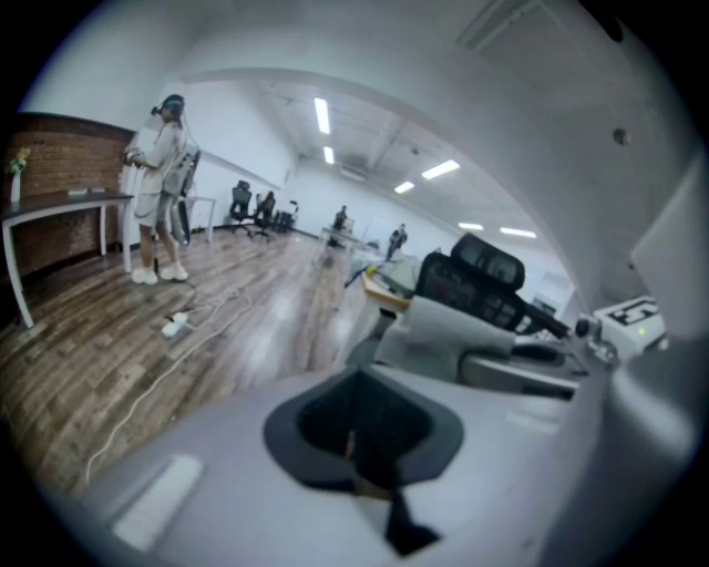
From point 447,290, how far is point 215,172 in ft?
13.00

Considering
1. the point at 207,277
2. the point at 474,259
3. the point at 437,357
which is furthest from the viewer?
the point at 207,277

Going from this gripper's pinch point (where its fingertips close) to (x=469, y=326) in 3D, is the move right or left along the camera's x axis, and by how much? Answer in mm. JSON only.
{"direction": "right", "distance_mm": 84}

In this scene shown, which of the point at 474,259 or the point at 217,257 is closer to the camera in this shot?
the point at 474,259

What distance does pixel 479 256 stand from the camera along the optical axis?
0.62m

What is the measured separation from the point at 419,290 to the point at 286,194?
645.3 centimetres

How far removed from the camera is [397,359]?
14.7 cm

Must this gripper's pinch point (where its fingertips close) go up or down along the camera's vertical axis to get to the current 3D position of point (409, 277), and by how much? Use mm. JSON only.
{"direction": "up", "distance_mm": 91}

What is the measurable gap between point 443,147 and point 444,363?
4510mm

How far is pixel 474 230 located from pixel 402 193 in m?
3.27

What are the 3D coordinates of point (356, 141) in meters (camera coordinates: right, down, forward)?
(0.033, -4.089, 3.879)

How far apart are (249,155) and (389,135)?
3244 mm

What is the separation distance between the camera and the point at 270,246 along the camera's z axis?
10.964 ft

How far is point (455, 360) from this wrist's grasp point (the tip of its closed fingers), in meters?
0.08

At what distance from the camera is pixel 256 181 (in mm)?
3537

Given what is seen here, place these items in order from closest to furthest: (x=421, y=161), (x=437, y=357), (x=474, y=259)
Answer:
(x=437, y=357), (x=474, y=259), (x=421, y=161)

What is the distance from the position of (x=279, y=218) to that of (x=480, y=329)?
585.6 cm

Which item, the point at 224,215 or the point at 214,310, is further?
the point at 224,215

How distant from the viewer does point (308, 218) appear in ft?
18.95

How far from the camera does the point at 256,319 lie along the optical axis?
1.28 m

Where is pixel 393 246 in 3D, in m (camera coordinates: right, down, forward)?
(1.195, -1.173, 4.978)

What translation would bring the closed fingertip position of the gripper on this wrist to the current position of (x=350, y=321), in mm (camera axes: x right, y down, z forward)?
(-57, 367, 1729)

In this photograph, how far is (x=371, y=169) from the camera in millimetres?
5337

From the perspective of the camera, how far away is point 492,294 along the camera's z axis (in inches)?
23.33

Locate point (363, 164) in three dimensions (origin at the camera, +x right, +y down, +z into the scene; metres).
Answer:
(0.321, -4.337, 5.239)

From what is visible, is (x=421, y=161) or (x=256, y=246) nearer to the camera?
(x=256, y=246)

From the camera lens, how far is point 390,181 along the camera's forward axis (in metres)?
5.45
